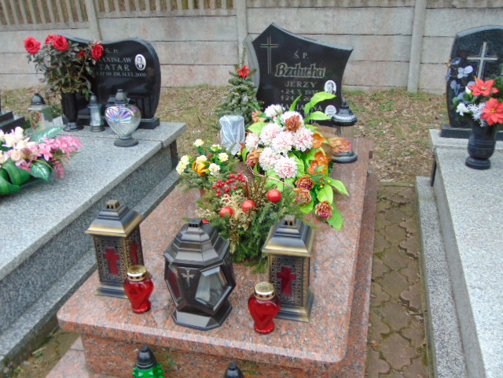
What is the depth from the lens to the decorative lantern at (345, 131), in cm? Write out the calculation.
Opposite edges: (344, 100), (345, 163)
True size across the view ~ 34.6 cm
Size in the image = sqrt((345 - 344)**2 + (163 - 100)**2) = 63 px
Focal length ~ 510 px
Distance = focal length * true size / size in the image = 510 * 34.6 / 63 = 280.1 cm
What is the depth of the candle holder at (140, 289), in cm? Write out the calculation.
Opposite edges: (132, 265), (145, 312)
True size across the view ~ 15.6 cm
Size in the image = sqrt((145 - 132)**2 + (312 - 265)**2) = 49 px
Distance = focal length * true size / size in the image = 510 * 15.6 / 49 = 162.4 cm
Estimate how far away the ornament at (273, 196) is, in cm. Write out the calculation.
Opposite edges: (266, 195), (281, 195)
True size across the view ~ 5.5 cm
Size in the image = 281 - 266 = 15 px
Distance = focal length * true size / size in the image = 510 * 5.5 / 15 = 187.0 cm
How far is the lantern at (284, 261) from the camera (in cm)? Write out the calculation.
Opposite edges: (288, 214), (287, 319)
True size across the view ~ 32.5 cm
Size in the image = sqrt((288 - 287)**2 + (319 - 214)**2) = 105 px
Distance = focal length * true size / size in the image = 510 * 32.5 / 105 = 157.9 cm
